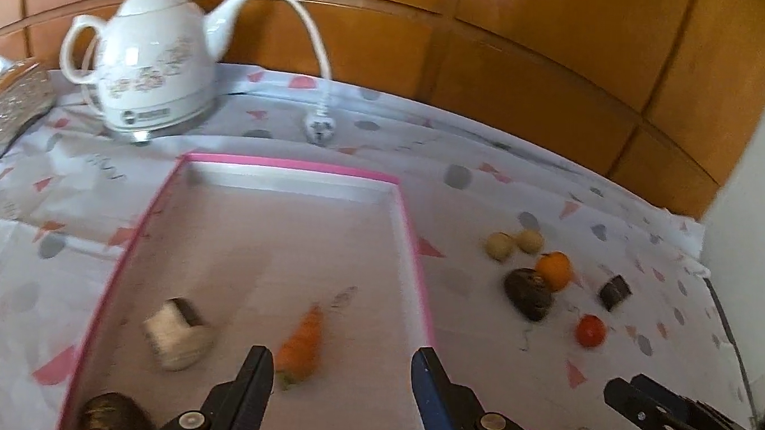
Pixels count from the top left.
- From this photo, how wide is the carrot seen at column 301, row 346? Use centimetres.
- It's about 2.0 centimetres across.
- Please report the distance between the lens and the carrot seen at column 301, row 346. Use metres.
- About 0.180 metres.
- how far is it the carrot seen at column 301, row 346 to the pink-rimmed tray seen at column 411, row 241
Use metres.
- Somewhere around 0.106 metres.
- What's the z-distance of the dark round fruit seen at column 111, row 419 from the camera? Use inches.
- 4.9 inches from the camera.
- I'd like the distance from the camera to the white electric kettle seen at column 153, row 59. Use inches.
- Approximately 10.4 inches.
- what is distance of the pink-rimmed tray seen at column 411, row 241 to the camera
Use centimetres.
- The depth is 23.4 centimetres.
